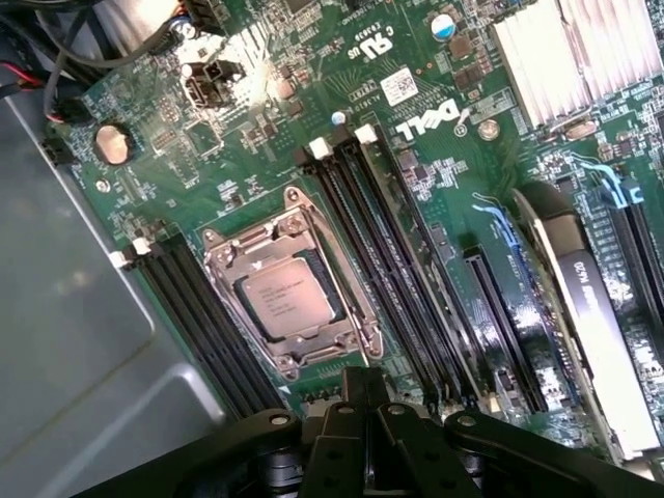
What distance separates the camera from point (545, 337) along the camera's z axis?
0.649 ft

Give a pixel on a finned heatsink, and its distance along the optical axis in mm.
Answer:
(560, 58), 147 mm

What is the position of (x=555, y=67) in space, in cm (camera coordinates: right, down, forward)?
(8.2, -6.8, 14.8)

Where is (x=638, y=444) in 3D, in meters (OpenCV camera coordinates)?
(0.098, 0.061, 0.129)

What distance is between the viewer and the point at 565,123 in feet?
0.531

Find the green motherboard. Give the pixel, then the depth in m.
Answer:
(259,136), 0.198 m

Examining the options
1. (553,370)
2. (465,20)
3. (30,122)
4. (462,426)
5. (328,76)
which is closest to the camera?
(462,426)

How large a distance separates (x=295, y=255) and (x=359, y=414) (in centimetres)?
11.6

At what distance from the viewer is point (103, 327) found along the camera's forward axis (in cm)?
22.4

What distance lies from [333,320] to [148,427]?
0.123 m

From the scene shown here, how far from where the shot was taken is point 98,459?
19.9 centimetres

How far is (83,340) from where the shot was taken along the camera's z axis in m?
0.211

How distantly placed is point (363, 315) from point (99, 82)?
18.5 cm

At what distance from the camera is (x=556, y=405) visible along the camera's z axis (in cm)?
20.8

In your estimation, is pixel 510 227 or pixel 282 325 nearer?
pixel 510 227

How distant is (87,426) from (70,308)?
0.198 feet

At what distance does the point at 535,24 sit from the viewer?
0.478ft

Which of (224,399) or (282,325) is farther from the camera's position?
(224,399)

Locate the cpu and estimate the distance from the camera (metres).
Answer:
(282, 295), 0.217 metres

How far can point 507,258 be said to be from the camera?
188 millimetres
